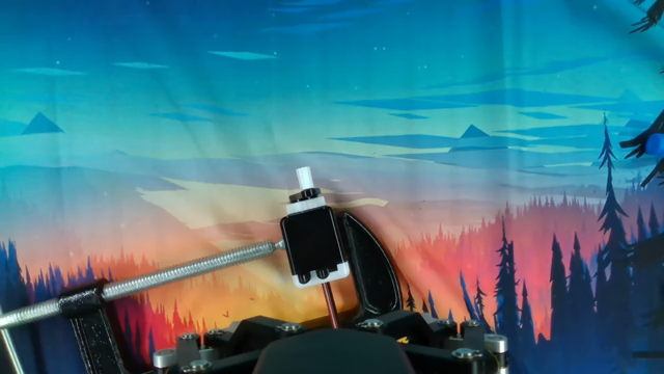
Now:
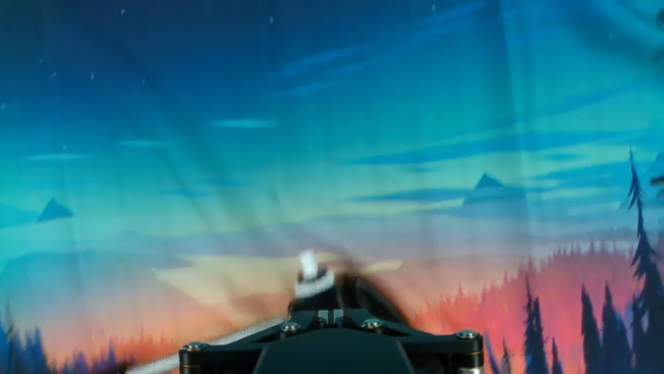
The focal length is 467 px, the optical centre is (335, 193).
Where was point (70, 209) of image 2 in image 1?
[58, 124]
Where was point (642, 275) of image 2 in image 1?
[608, 230]
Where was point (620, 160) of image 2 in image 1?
[595, 123]
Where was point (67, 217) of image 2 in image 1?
[55, 132]
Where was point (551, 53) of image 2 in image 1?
[539, 16]
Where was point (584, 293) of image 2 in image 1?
[555, 242]
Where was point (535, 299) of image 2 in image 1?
[510, 244]
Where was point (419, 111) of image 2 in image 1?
[415, 59]
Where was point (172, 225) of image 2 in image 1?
[164, 148]
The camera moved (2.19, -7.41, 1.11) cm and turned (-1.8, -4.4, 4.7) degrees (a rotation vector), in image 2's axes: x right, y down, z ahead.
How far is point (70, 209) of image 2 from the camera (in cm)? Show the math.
Match in image 1: (58, 124)
Lens distortion: small
With the camera's turn undone = (58, 124) rotated by (1.8, 4.4, -4.7) degrees = (98, 133)
Shift in y = 133 - 209 = -76 px
Pixels from centre = 133 - 193 = -60 px
Depth = (focal length * move down - pixels from centre * move ahead) / shift = (467 * (-7.41) - (-60) * 1.11) / (-76) = (-3460.47 - (-66.6)) / (-76) = -3393.87 / (-76) = 44.7 cm
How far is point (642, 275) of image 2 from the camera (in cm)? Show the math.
Match in image 1: (608, 230)
Lens distortion: small
With the camera's turn undone = (608, 230) rotated by (1.8, 4.4, -4.7) degrees = (660, 192)
Shift in y = 192 - 275 = -83 px
Pixels from centre = 192 - 193 = -1 px
Depth = (focal length * move down - pixels from centre * move ahead) / shift = (467 * (-7.41) - (-1) * 1.11) / (-83) = (-3460.47 - (-1.11)) / (-83) = -3459.36 / (-83) = 41.7 cm
